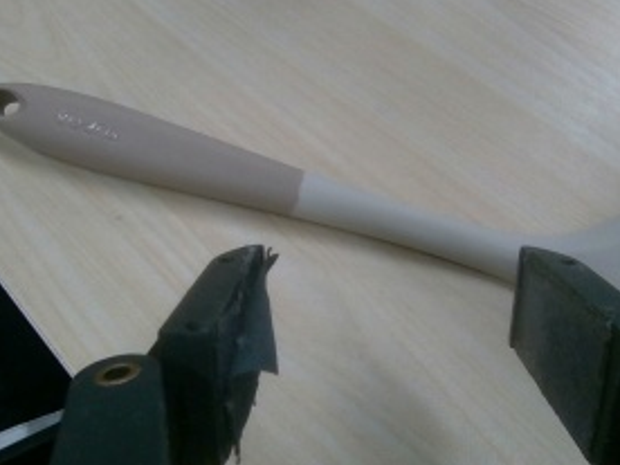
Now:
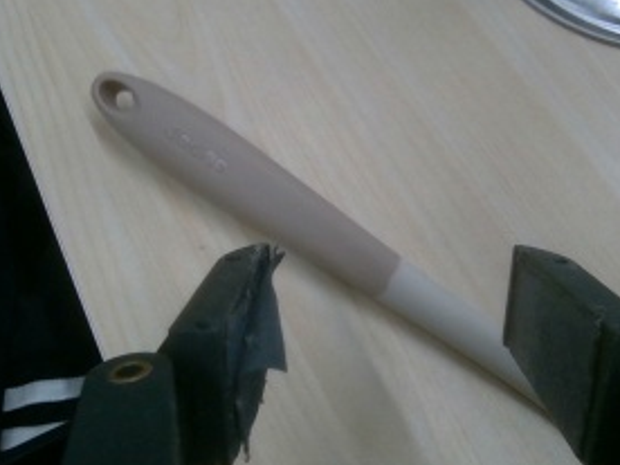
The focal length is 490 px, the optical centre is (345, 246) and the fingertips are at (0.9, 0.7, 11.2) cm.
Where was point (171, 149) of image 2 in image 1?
[64, 132]
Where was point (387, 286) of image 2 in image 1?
[298, 197]
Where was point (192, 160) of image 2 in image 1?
[87, 137]
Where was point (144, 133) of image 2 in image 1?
[36, 126]
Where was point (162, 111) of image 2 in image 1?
[48, 102]
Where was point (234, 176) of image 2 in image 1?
[131, 141]
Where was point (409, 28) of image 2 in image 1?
[271, 4]
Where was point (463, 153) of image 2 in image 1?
[347, 88]
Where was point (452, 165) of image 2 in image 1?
[338, 98]
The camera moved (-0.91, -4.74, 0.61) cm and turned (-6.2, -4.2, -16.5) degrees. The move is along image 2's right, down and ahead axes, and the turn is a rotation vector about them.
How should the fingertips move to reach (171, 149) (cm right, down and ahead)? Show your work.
Match in image 1: (64, 132)
Lens distortion: small
Corrected for the turn = (64, 132) rotated by (6.2, 4.2, 16.5) degrees = (150, 9)
Disparity in y = 9 - 149 = -140 px
Pixels from centre = 9 - 246 = -237 px
Depth = (focal length * move down - pixels from centre * move ahead) / disparity = (490 * (-4.74) - (-237) * 0.61) / (-140) = (-2322.6 - (-144.57)) / (-140) = -2178.03 / (-140) = 15.6 cm
Right of the camera = (x - centre x) * depth / focal length = (171 - 345) * 15.6 / 490 = -5.5 cm
Down from the camera = (y - centre y) * depth / focal length = (149 - 246) * 15.6 / 490 = -3.1 cm
From the fingertips = (right, down, depth) - fingertips = (-5.5, -3.1, 15.6) - (0.9, 0.7, 11.2) = (-6.4, -3.8, 4.4) cm
Between the fingers? no
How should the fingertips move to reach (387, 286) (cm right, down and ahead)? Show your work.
Match in image 1: (298, 197)
Lens distortion: small
Corrected for the turn = (298, 197) rotated by (6.2, 4.2, 16.5) degrees = (357, 137)
Disparity in y = 137 - 286 = -149 px
Pixels from centre = 137 - 246 = -109 px
Depth = (focal length * move down - pixels from centre * move ahead) / disparity = (490 * (-4.74) - (-109) * 0.61) / (-149) = (-2322.6 - (-66.49)) / (-149) = -2256.11 / (-149) = 15.1 cm
Right of the camera = (x - centre x) * depth / focal length = (387 - 345) * 15.1 / 490 = 1.3 cm
Down from the camera = (y - centre y) * depth / focal length = (286 - 246) * 15.1 / 490 = 1.2 cm
From the fingertips = (right, down, depth) - fingertips = (1.3, 1.2, 15.1) - (0.9, 0.7, 11.2) = (0.4, 0.5, 3.9) cm
Between the fingers? no
